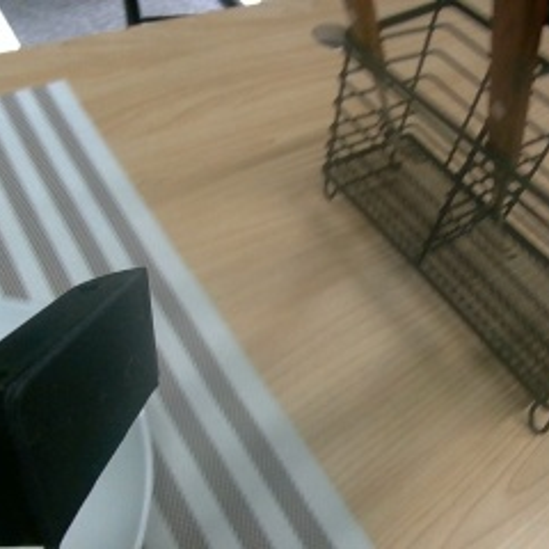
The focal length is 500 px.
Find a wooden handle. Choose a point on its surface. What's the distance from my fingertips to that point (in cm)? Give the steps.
Where the fingertips would meet: at (381, 303), depth ≈ 11.2 cm
Wooden handle: at (515, 26), depth ≈ 15.3 cm
Ahead = object depth - fingertip depth = 15.3 - 11.2 = 4.1 cm
Right of the fingertips ≈ 4.6 cm
Down from the fingertips ≈ -8.4 cm
Straight-line distance = √(ahead² + right² + down²) = √(4.1² + 4.6² + (-8.4)²) = 10.4 cm
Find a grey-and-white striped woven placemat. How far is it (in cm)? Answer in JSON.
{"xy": [1, 211], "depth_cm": 30.5}
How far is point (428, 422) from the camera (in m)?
0.264
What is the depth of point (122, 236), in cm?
30.8
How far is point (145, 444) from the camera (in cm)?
21.9
